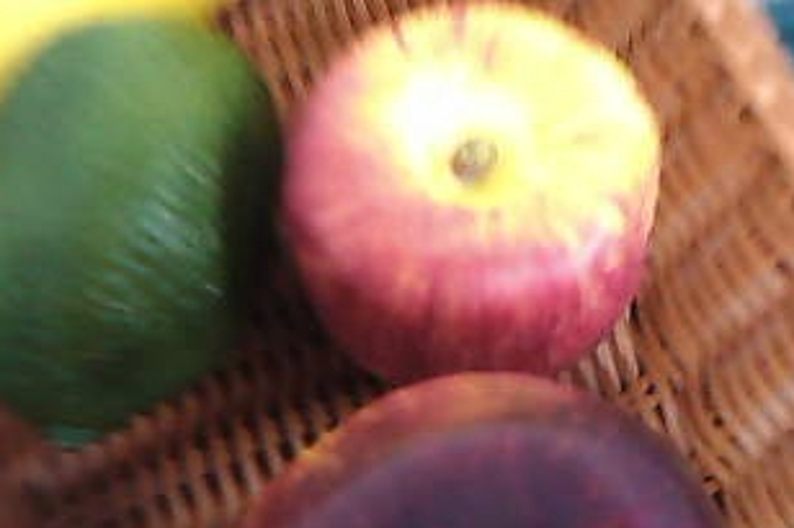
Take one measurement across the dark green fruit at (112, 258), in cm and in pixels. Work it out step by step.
Actual span ≈ 7.7 cm
Edge pixels: (101, 436), (127, 22)
Apparent span = √((127 - 101)² + (436 - 22)²) = 415 px
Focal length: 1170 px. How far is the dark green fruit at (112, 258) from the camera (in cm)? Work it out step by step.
Distance = focal length × actual span / apparent span = 1170 × 7.7 / 415 = 21.7 cm
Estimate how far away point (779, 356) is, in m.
0.22
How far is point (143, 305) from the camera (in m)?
0.21
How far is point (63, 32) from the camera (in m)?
0.23
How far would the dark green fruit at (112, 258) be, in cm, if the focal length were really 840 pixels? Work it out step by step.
Distance = focal length × actual span / apparent span = 840 × 7.7 / 415 = 15.6 cm
